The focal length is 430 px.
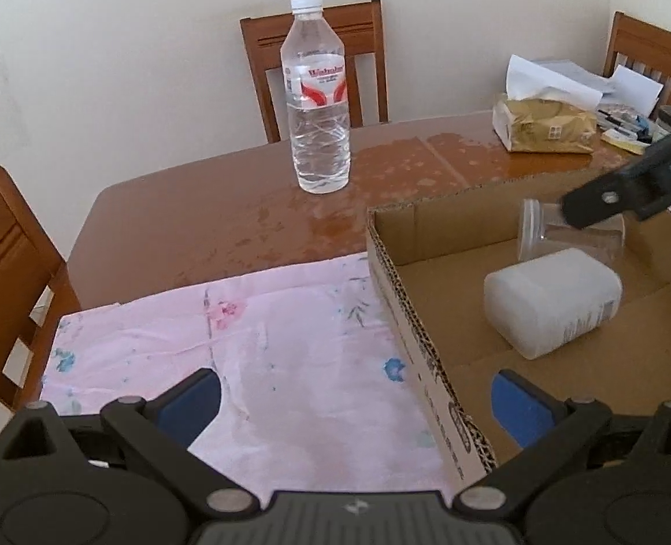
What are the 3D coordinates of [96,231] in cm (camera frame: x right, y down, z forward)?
(-30.7, -5.2, 49.0)

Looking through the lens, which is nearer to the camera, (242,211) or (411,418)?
(411,418)

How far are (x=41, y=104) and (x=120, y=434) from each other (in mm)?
1346

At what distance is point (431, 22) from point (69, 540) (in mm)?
1380

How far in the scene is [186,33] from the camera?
1.001 metres

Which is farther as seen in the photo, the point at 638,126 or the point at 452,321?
the point at 638,126

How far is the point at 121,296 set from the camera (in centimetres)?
38.9

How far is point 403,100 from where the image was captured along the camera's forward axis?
127.0 centimetres

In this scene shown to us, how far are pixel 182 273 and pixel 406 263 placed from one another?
0.216 meters

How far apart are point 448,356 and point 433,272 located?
89 millimetres

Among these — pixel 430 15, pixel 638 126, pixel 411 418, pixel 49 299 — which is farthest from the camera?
pixel 430 15

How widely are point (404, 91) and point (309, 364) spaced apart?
116.4cm

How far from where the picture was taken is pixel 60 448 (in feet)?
0.221

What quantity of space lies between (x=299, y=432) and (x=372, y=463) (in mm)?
51

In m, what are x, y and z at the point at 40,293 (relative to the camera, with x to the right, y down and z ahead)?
(-0.353, 0.025, 0.425)

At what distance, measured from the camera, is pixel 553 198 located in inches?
13.71

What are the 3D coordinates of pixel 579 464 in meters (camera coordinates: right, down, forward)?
(0.048, 0.039, 0.070)

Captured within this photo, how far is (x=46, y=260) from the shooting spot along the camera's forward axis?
17.31 inches

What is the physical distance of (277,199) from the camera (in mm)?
490

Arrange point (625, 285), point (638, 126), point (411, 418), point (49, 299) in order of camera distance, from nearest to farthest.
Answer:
1. point (411, 418)
2. point (625, 285)
3. point (49, 299)
4. point (638, 126)

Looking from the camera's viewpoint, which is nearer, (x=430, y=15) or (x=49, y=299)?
(x=49, y=299)

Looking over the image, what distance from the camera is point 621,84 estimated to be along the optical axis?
1.117m

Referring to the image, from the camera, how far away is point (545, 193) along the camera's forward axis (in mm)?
344
